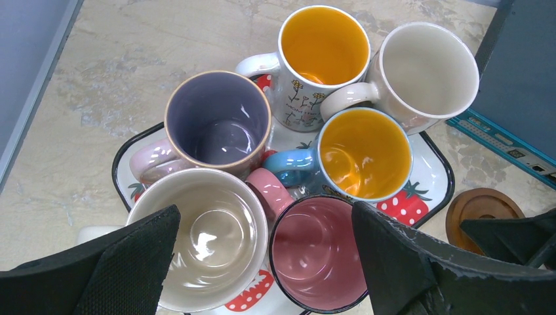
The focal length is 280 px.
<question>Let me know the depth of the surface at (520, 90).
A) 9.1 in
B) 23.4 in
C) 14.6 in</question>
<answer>C</answer>
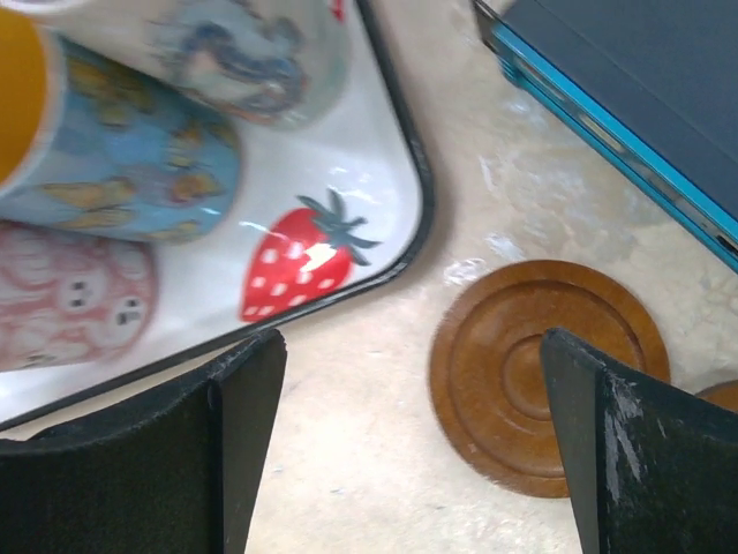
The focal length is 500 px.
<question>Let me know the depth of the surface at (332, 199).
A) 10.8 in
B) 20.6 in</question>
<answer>A</answer>
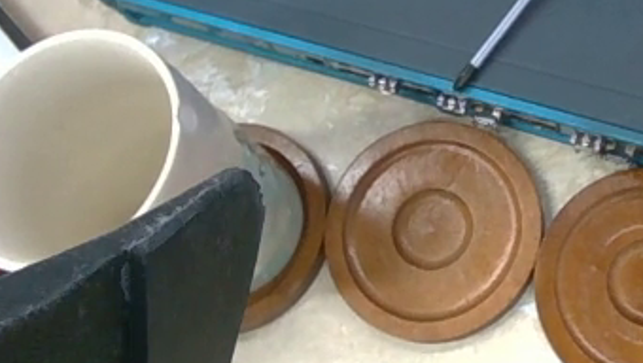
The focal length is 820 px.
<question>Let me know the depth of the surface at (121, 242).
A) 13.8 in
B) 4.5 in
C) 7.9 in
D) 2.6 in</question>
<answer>B</answer>
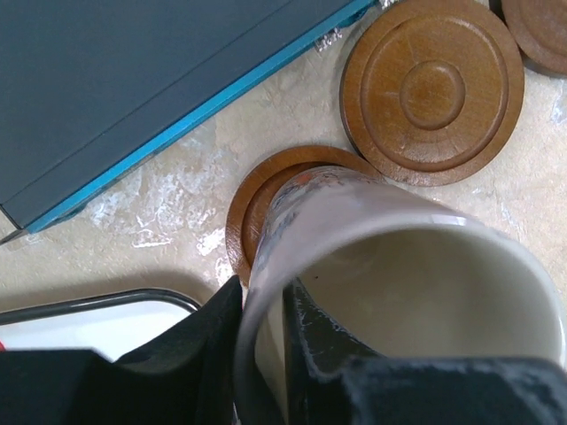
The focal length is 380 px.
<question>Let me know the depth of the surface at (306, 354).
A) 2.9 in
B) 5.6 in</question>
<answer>A</answer>
